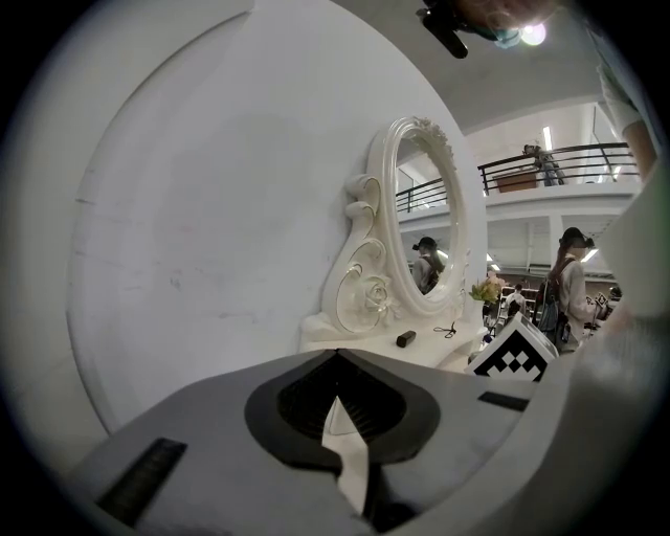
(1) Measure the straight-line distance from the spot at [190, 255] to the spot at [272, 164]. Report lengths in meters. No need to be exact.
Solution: 0.21 metres
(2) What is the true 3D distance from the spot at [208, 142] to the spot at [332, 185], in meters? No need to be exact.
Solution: 0.25 metres
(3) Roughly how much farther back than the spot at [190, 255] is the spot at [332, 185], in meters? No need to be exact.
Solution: 0.11 metres
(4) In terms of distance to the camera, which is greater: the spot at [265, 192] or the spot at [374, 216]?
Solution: the spot at [374, 216]
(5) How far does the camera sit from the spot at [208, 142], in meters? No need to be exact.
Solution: 0.18 metres
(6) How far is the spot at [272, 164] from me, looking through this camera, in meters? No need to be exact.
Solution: 0.24 metres
